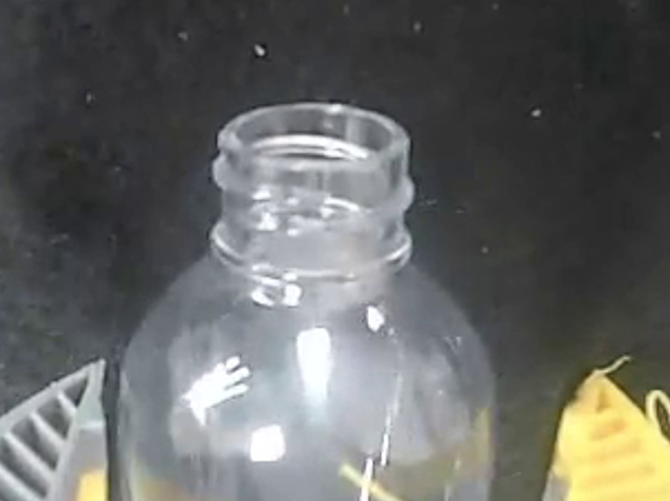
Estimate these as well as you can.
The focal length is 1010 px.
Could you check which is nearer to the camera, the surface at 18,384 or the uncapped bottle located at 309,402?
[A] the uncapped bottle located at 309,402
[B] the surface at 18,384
[A]
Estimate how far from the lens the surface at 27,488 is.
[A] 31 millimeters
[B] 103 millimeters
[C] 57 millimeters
[B]
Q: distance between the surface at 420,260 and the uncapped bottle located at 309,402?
29 millimeters
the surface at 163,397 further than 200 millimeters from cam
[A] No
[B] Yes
[A]
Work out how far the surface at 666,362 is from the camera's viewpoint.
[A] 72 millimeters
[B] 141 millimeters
[B]
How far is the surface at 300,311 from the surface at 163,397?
18 millimeters
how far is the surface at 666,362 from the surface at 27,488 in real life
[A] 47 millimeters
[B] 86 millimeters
[B]
